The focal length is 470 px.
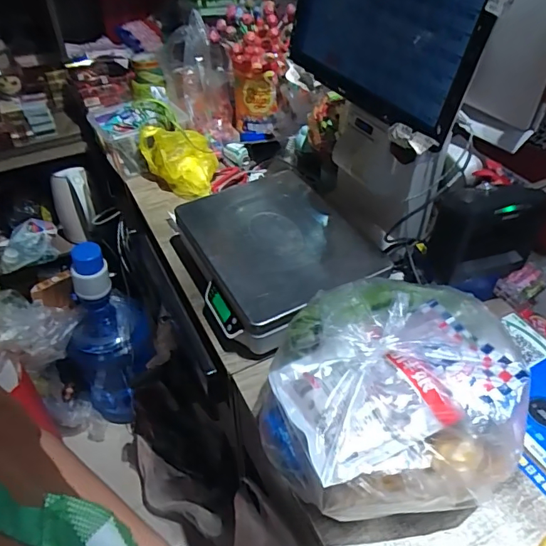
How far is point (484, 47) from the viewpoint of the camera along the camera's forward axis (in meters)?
0.527

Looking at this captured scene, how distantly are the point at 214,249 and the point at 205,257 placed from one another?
2.4 centimetres

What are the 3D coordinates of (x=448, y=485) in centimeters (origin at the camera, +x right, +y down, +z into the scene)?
(18.0, 21.7, 48.8)

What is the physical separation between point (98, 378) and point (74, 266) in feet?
1.326

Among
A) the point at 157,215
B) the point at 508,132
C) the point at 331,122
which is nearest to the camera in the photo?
the point at 508,132

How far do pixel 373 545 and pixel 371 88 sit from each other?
60.2 cm

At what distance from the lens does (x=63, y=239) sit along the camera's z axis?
4.896ft

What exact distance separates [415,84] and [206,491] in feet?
3.349

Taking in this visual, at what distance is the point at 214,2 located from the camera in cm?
124.3

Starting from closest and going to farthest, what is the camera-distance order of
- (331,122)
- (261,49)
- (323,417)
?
(323,417)
(331,122)
(261,49)

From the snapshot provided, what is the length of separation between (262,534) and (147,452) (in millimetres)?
626

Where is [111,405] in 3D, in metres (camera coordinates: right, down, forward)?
(-0.533, 0.435, 1.561)

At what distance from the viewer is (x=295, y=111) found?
116.3 centimetres

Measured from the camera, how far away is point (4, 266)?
141.5 centimetres

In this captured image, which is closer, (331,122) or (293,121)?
(331,122)

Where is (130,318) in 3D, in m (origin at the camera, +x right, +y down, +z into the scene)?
(-0.423, 0.135, 1.395)

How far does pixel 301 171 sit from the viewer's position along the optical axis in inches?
42.71

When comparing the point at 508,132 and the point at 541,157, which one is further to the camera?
the point at 541,157

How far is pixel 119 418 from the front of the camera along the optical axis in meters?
1.585

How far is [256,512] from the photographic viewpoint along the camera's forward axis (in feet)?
2.546

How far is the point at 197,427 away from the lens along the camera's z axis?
3.581 feet

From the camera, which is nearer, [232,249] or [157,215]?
[232,249]

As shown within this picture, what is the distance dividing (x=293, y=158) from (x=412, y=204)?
16.63 inches
